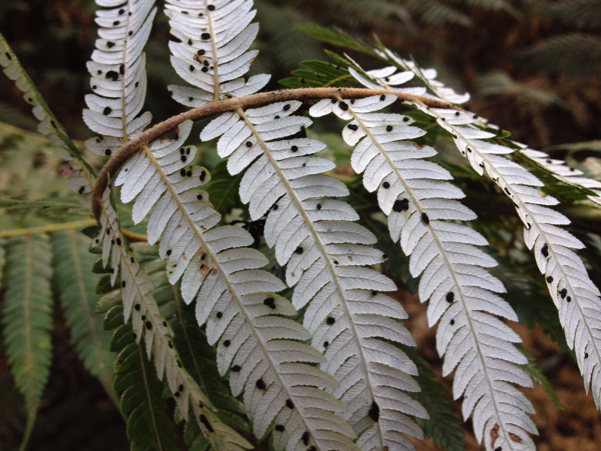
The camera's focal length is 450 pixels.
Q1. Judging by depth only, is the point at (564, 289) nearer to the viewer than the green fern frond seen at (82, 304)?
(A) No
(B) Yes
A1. B

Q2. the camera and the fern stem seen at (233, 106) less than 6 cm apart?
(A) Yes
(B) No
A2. B

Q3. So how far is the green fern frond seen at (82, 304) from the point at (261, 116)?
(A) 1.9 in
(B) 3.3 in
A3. B

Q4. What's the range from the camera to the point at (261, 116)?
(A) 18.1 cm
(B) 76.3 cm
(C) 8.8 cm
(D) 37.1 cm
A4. C

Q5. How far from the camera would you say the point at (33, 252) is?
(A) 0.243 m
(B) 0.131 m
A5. B

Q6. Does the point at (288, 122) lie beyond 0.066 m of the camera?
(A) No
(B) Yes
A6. B

